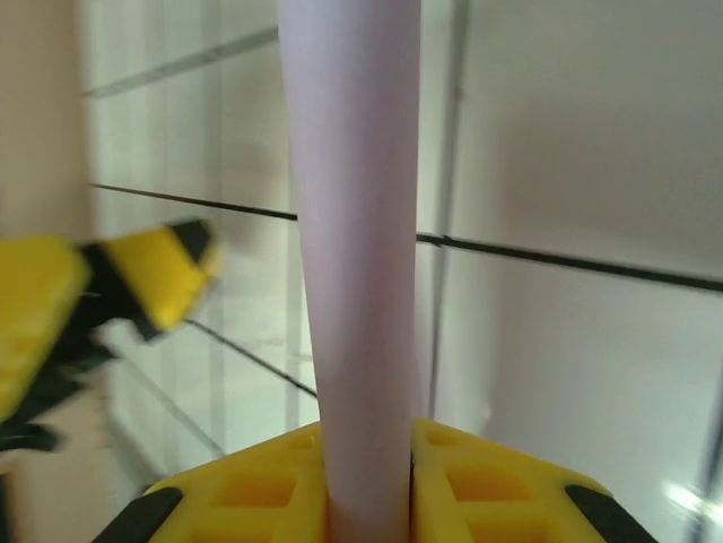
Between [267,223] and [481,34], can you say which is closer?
[481,34]

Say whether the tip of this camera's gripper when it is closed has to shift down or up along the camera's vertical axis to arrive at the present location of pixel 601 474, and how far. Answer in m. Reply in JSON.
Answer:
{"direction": "down", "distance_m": 0.032}

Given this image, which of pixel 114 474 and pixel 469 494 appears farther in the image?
pixel 114 474

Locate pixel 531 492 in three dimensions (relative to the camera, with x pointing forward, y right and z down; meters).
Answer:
(0.063, 0.024, 0.031)

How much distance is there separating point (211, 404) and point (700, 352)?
1.106 feet

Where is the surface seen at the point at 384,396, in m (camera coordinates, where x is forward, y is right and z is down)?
(0.058, 0.003, 0.016)

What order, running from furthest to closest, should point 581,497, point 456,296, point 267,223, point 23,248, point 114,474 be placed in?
point 114,474 → point 267,223 → point 456,296 → point 23,248 → point 581,497

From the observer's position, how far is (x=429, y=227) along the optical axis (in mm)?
188

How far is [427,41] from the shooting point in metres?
0.178

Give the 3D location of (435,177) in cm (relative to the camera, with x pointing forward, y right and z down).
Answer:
(18.3, 3.0, -4.1)

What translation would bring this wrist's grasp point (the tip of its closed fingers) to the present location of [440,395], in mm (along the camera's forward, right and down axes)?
(101, 32, 17)

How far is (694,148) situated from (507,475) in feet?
0.355

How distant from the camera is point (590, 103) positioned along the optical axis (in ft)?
0.453

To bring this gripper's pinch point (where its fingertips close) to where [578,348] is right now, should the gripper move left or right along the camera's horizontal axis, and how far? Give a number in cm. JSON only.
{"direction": "right", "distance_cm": 7.1}

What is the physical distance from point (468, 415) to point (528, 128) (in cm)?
11.4

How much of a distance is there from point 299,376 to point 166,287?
9.3cm

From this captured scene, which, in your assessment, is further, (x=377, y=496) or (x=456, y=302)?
(x=456, y=302)

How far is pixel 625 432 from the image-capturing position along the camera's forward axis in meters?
0.142

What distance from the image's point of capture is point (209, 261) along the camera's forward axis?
22.6cm

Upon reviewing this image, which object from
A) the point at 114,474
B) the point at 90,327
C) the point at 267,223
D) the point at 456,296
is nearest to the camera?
the point at 456,296

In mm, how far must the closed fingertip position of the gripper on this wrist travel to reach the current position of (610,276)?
96

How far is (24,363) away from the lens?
137 millimetres

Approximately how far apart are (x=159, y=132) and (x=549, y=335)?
36.0 cm

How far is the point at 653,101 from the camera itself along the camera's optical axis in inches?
4.97

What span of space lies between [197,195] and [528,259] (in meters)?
0.268

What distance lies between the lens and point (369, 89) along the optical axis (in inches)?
1.83

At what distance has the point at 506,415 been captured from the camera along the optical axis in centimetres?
17.2
